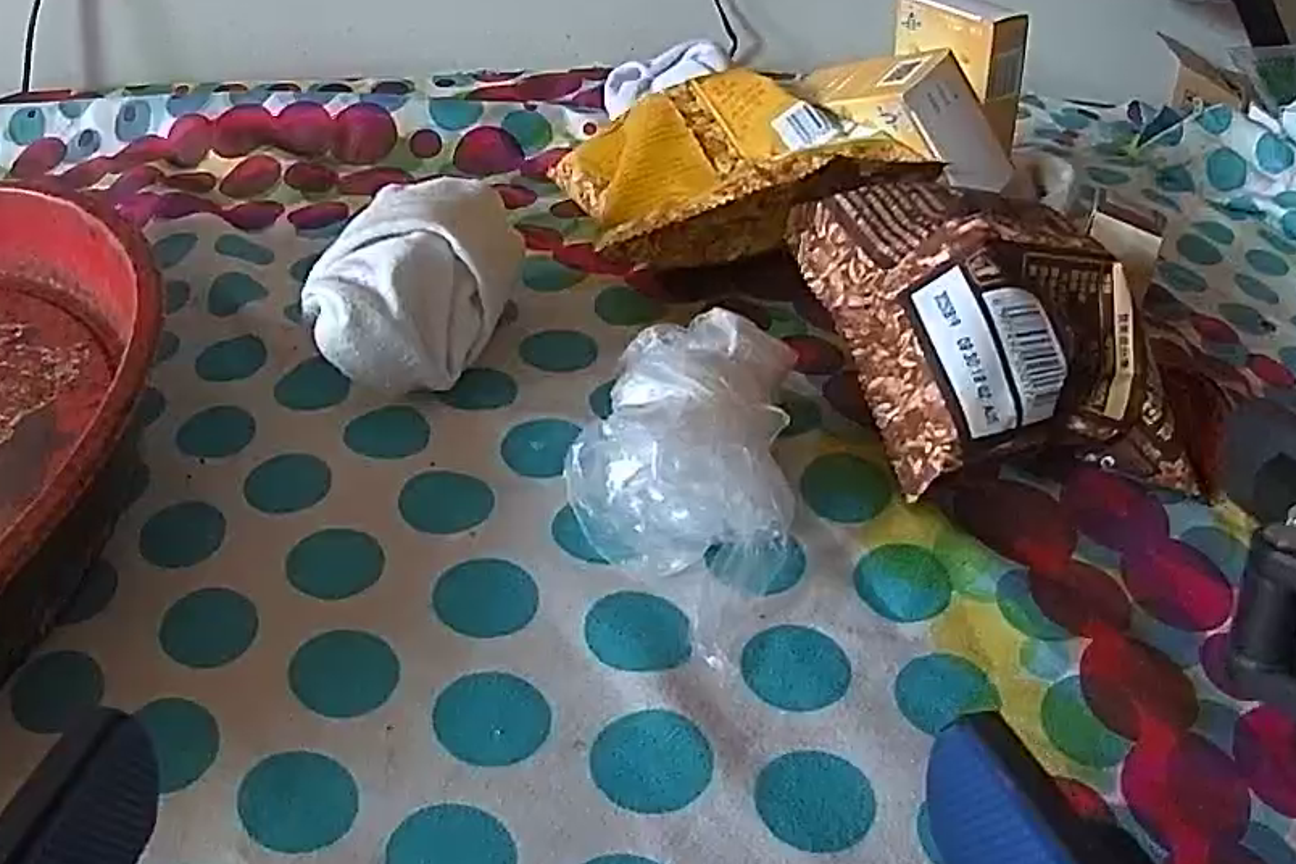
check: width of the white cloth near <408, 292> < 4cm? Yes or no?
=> no
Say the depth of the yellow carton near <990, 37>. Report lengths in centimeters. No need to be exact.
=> roughly 35cm
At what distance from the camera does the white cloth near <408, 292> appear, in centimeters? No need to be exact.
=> roughly 26cm
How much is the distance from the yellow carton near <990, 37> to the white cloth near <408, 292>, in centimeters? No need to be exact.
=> roughly 26cm
